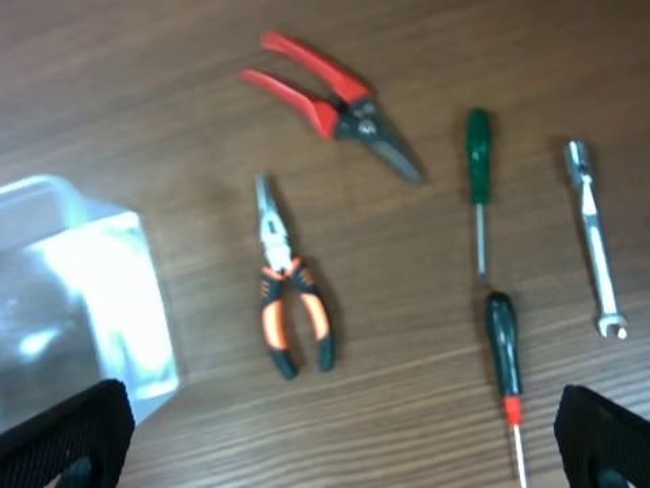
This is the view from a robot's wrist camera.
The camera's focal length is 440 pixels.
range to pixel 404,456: 341 millimeters.
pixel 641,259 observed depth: 321 millimeters.
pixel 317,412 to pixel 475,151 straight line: 240 millimeters.
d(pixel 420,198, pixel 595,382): 193 millimeters.
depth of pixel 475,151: 330 millimeters.
